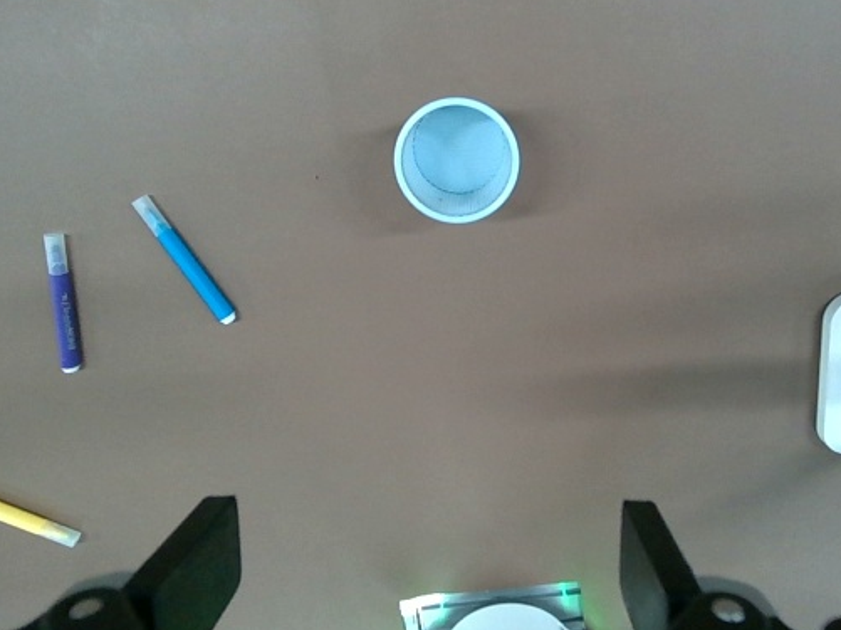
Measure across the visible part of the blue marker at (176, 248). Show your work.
Real span ≈ 13.2 cm
Endpoints: (139, 199), (231, 321)
Apparent span = √((231 − 139)² + (321 − 199)²) = 153 px
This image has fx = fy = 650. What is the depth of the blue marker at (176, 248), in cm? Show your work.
Distance from the camera = focal length × real span ÷ apparent span = 650 × 13.2 ÷ 153 = 56.1 cm
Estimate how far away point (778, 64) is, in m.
0.54
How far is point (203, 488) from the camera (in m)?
0.65
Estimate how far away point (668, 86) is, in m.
0.55
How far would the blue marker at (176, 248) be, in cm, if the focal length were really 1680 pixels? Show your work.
Distance from the camera = focal length × real span ÷ apparent span = 1680 × 13.2 ÷ 153 = 144.9 cm
